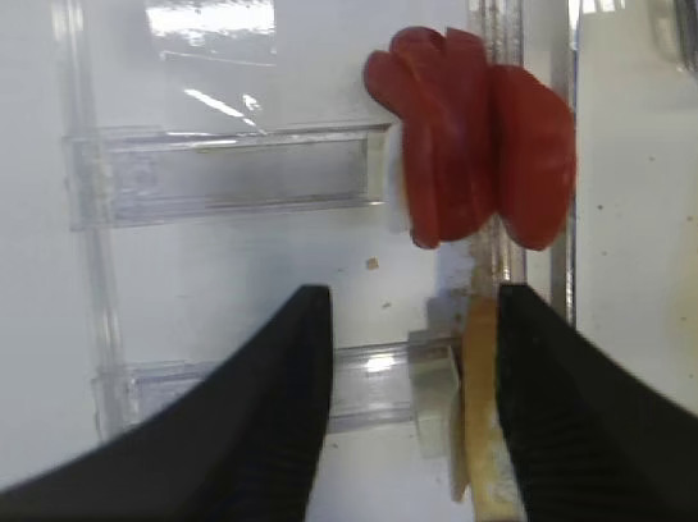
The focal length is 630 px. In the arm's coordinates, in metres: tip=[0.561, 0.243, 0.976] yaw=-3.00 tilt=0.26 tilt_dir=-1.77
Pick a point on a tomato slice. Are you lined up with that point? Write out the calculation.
Tomato slice: at (535, 124)
Spot straight below the gripper: (379, 206)
Offset right in the picture ≈ 0.046 m
Offset up in the picture ≈ 0.037 m
Picture right, in the arm's axes = (cos(yaw), sin(yaw)) = (cos(-3.00), sin(-3.00)) = (-0.990, -0.141)
Picture up, in the arm's axes = (-sin(yaw), cos(yaw)) = (0.141, -0.990)
Move = offset right * picture right + offset up * picture up = 0.046 * (-0.990, -0.141) + 0.037 * (0.141, -0.990) = (-0.040, -0.043) m
Target = tip + move = (0.561, 0.243) + (-0.040, -0.043) = (0.521, 0.200) m
Distance to move = sqrt((-0.040)^2 + (-0.043)^2) = 0.059 m
Lined up (within 0.02 m)? 0.059 >= 0.02, so no
